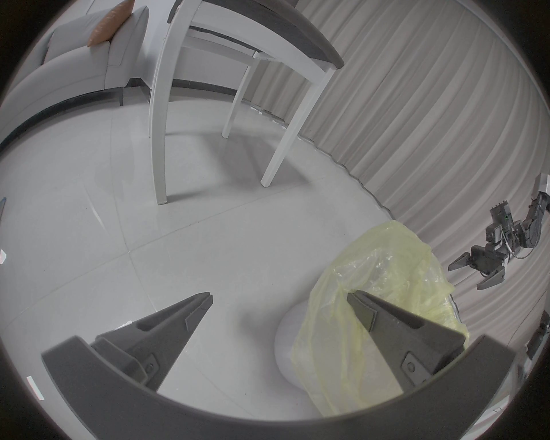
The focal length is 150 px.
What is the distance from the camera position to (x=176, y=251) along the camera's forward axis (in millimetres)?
254

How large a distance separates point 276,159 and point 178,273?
1.329 ft

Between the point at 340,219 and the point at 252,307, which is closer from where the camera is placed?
the point at 252,307

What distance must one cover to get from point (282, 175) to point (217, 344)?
60.4 cm

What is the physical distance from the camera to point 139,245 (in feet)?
0.722

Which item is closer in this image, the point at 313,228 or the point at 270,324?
the point at 270,324

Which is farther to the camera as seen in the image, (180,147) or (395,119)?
(395,119)

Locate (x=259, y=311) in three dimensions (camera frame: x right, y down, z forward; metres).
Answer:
(-0.030, 0.174, 0.256)

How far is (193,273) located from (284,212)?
316 mm

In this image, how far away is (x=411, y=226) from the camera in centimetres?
101.5

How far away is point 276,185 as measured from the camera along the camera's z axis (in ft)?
1.811

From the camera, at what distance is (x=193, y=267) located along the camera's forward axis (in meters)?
0.252

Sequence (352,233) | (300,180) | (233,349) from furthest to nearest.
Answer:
(300,180) → (352,233) → (233,349)

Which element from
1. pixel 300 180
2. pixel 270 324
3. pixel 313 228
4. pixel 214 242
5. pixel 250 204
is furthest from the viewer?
pixel 300 180

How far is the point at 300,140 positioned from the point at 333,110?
0.441 metres

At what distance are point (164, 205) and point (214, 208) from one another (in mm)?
121

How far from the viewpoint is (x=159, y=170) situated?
239 millimetres

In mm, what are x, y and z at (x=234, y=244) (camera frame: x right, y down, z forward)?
(-90, 54, 324)

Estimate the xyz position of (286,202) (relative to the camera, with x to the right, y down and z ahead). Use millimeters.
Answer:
(42, -64, 517)

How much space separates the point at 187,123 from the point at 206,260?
70.7 centimetres

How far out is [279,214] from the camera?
45.6 centimetres

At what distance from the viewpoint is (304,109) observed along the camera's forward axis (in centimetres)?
33.4

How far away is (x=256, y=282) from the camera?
292 mm
